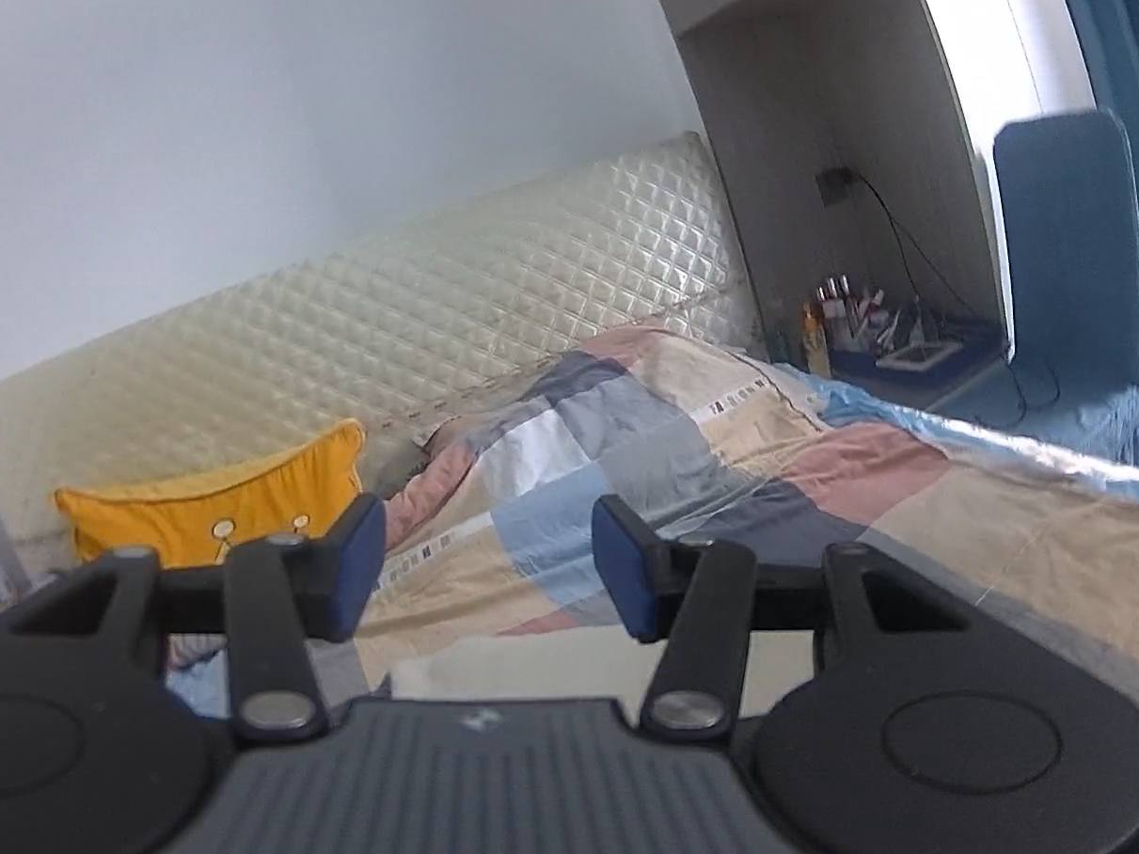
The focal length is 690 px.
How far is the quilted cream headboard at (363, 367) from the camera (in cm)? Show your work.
Physical span ≈ 40.8 cm
Opposite edges: (328, 255), (388, 444)
Apparent span = sqrt((388 - 328)^2 + (444 - 255)^2) = 198 px
Distance from the camera = focal length * physical span / apparent span = 690 * 40.8 / 198 = 142.2 cm
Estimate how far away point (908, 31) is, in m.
1.219
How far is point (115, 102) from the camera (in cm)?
138.9
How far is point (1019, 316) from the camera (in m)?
1.177
